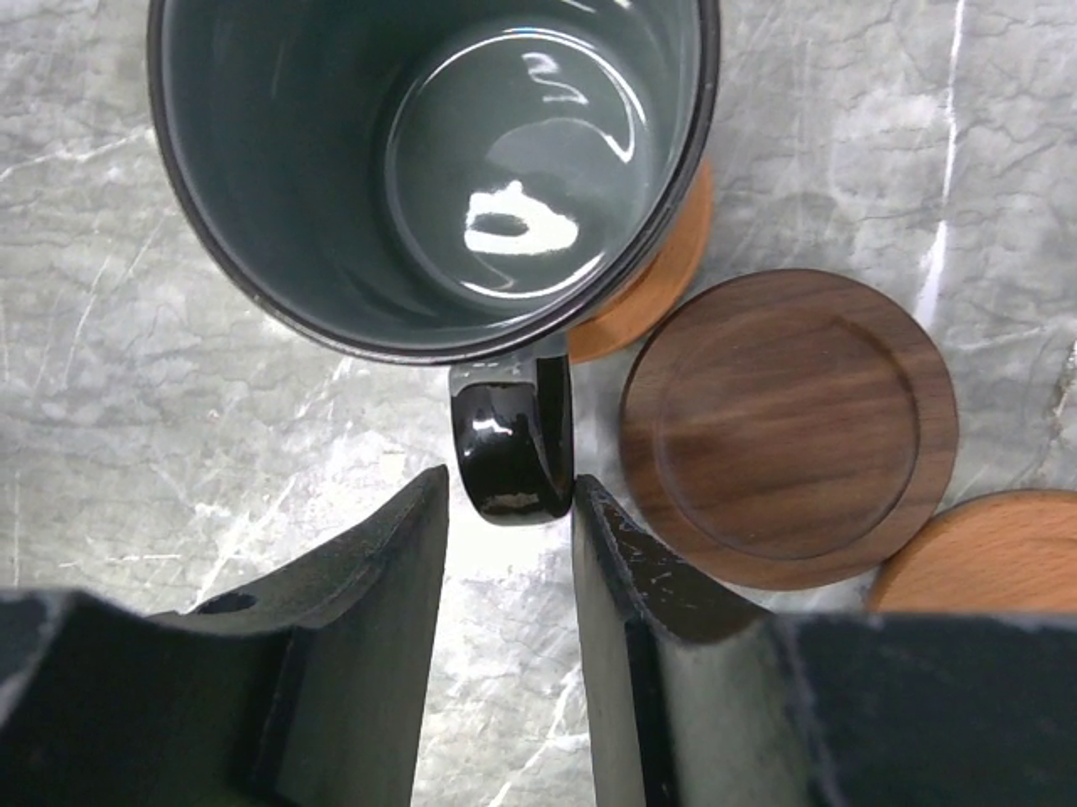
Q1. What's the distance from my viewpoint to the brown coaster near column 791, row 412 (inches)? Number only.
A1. 7.1

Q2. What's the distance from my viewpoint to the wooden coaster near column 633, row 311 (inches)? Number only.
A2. 7.2

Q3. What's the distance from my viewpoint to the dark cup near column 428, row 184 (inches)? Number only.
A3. 7.0

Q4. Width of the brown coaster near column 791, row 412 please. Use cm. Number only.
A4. 8.9

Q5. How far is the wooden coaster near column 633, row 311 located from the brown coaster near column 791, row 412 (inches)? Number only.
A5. 2.0

